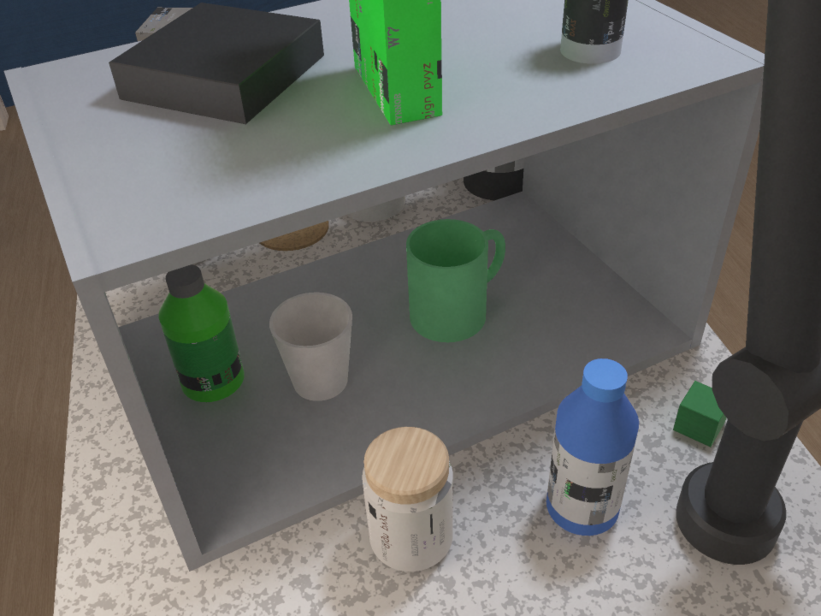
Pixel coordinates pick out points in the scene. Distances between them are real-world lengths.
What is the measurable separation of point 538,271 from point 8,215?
2.150 metres

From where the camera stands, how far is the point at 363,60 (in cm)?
59.4

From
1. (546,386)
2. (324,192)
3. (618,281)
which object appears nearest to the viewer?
(324,192)

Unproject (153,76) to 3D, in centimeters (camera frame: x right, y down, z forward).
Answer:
(-18.1, -16.3, 57.6)

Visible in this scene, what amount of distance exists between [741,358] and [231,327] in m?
0.427

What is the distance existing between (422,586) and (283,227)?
0.305 m

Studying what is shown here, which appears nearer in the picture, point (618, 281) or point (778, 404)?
point (778, 404)

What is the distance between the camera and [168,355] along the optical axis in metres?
0.806

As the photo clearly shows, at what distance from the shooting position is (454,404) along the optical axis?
2.443 ft

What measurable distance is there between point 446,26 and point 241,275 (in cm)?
37.6

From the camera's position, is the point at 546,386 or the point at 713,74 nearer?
the point at 713,74

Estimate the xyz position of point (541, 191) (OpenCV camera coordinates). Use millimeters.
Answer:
(153, -136, 957)

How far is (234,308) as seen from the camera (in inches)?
33.65

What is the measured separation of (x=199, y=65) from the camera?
57.5 cm

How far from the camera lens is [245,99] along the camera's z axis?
1.843 ft

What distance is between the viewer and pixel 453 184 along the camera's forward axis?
1038 mm

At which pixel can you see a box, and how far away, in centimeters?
(219, 62), 57.8 centimeters

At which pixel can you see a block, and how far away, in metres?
[699, 415], 0.700 metres

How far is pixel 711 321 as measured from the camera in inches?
80.80
